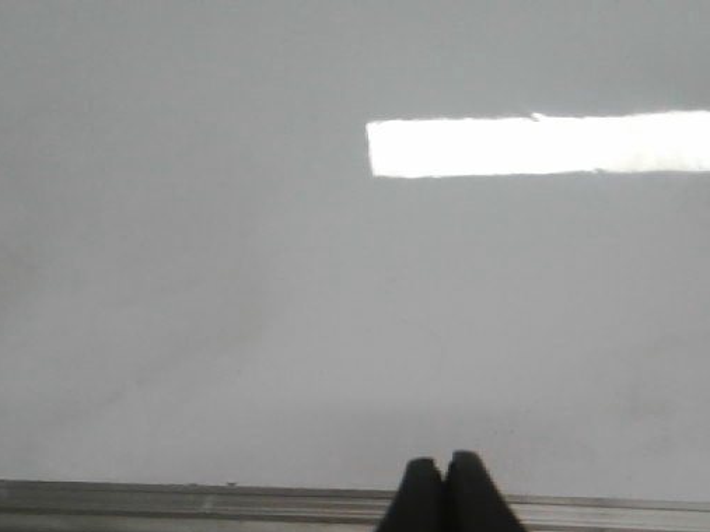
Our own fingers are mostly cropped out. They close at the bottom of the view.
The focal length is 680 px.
Q: how far do my fingers have to go to hit the rail at (695,525), each way
A: The move is 8.4 centimeters right, 7.4 centimeters down and 9.2 centimeters forward.
